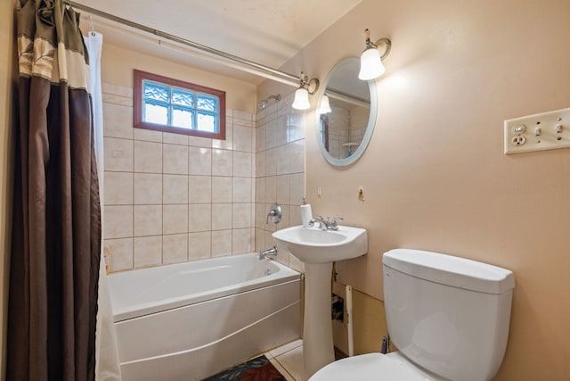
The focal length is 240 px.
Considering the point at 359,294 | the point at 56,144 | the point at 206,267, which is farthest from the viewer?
the point at 206,267

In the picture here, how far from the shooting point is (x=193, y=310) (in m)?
1.46

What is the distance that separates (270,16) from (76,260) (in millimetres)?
1673

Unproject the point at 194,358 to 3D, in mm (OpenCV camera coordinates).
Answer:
(-542, 1004, 1455)

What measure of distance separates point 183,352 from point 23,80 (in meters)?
1.51

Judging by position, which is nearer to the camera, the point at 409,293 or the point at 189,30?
the point at 409,293

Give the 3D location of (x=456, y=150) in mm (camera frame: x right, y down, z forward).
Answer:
(715, -167, 1012)

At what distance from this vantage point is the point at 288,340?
1.83 metres

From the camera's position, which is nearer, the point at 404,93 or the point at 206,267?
the point at 404,93

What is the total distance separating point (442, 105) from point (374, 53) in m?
0.41

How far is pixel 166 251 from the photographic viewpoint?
2102mm

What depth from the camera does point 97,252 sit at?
1.06 meters

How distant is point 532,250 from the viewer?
2.72ft

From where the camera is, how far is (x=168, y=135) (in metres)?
2.10

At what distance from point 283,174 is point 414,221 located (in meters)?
1.17

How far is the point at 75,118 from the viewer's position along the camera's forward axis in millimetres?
1000

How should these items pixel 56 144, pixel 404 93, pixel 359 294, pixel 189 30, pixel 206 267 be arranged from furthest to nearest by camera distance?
1. pixel 206 267
2. pixel 189 30
3. pixel 359 294
4. pixel 404 93
5. pixel 56 144

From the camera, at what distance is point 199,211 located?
7.37ft

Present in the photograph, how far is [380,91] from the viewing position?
1315mm

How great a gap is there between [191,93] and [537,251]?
2.50m

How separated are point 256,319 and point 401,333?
39.9 inches

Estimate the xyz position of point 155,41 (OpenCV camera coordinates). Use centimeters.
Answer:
(-68, -78, 128)

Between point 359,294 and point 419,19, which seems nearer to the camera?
point 419,19
